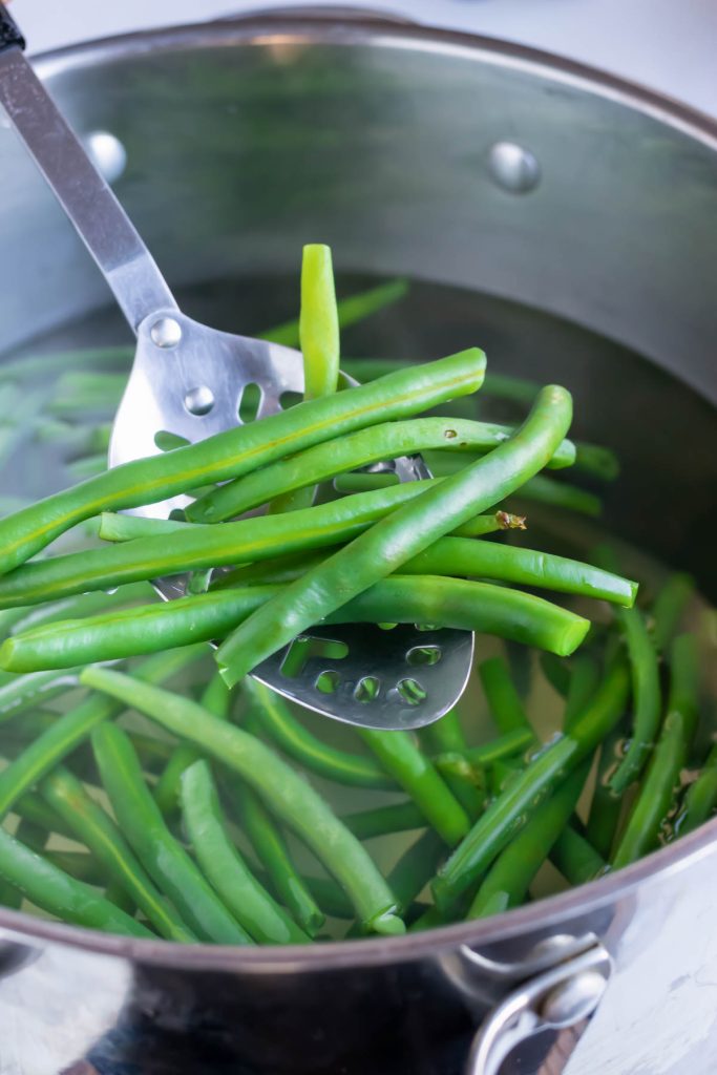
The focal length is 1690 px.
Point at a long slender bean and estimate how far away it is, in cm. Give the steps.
Pixel: (396, 540)
Edges: (219, 665), (568, 415)
Size in the image = √((568 − 219)² + (665 − 415)²) = 429 px
Physical size ≈ 9.9 cm
Depth = focal length × physical size ÷ size in the image = 1690 × 9.9 ÷ 429 = 39.0 cm
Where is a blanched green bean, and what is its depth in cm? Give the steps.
Pixel: (268, 786)
Edges: (87, 670), (400, 922)
Size in the image = √((400 − 87)² + (922 − 670)²) = 402 px
Physical size ≈ 9.9 cm
Depth = focal length × physical size ÷ size in the image = 1690 × 9.9 ÷ 402 = 41.6 cm
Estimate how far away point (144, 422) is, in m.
0.452
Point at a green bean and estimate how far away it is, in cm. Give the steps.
Pixel: (354, 457)
Edges: (189, 505), (567, 441)
Size in the image = √((567 − 189)² + (505 − 441)²) = 383 px
Physical size ≈ 9.5 cm
Depth = focal length × physical size ÷ size in the image = 1690 × 9.5 ÷ 383 = 41.9 cm
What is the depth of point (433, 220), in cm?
54.2
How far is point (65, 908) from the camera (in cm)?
39.5
